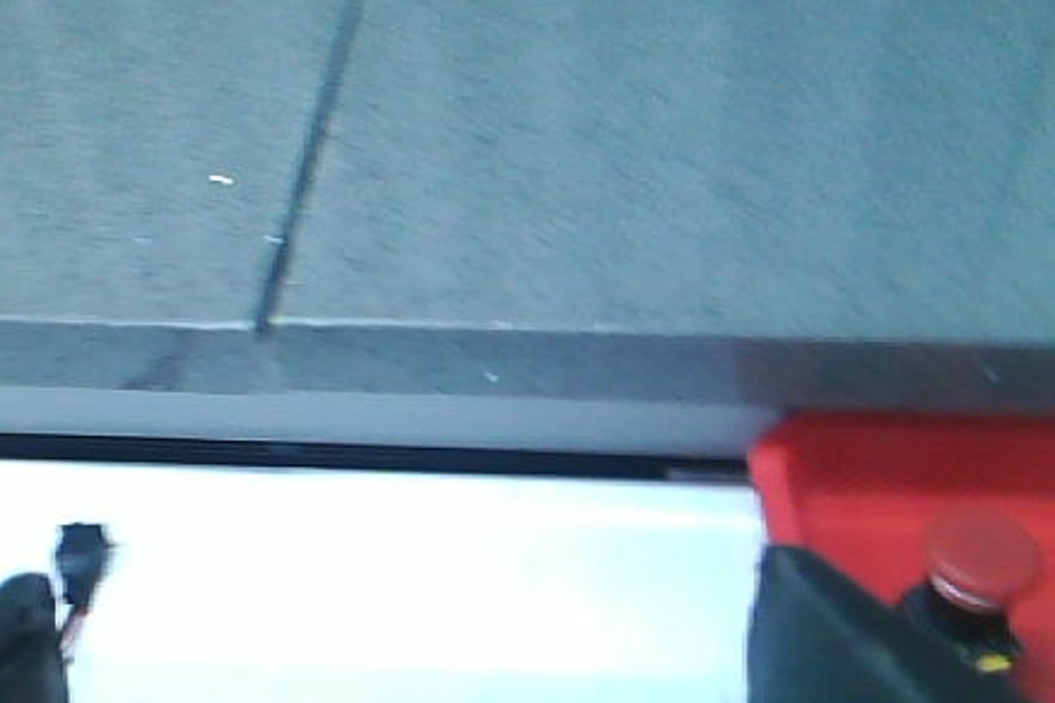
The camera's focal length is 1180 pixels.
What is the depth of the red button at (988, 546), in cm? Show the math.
Real size ≈ 3.6 cm
Edges: (943, 592), (1015, 521)
Size in the image = √((1015 - 943)² + (592 - 521)²) = 101 px
Distance = focal length × real size / size in the image = 1180 × 3.6 / 101 = 42.1 cm
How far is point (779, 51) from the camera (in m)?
0.647
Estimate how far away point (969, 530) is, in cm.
41.1
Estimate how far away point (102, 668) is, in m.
0.474
